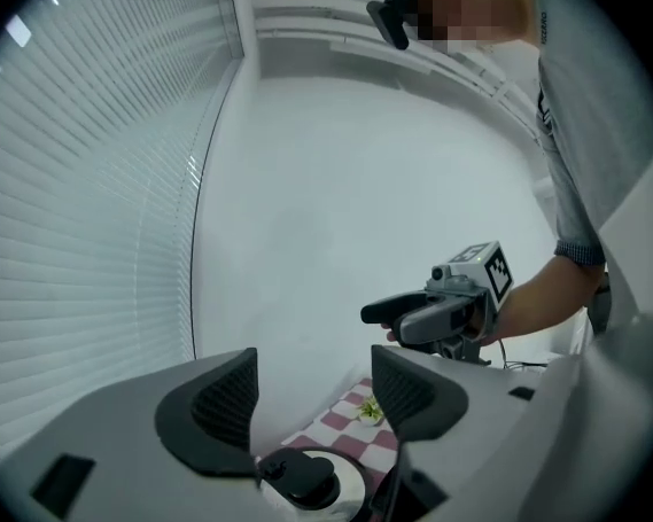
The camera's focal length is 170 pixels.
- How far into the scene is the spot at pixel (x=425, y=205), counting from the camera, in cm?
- It's 85.1 cm away.
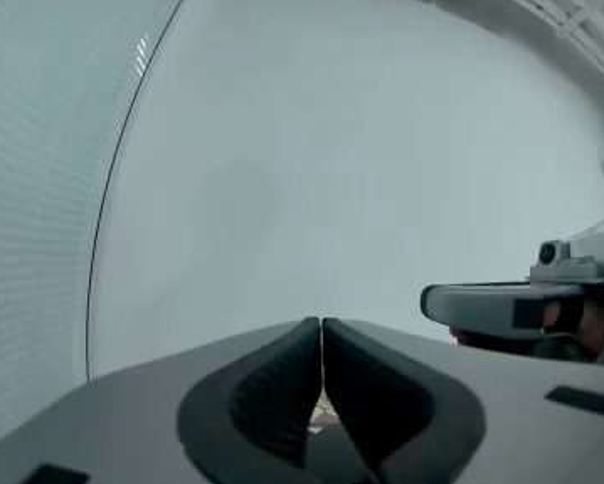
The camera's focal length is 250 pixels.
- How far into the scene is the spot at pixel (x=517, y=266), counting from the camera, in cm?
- It's 99.2 cm away.
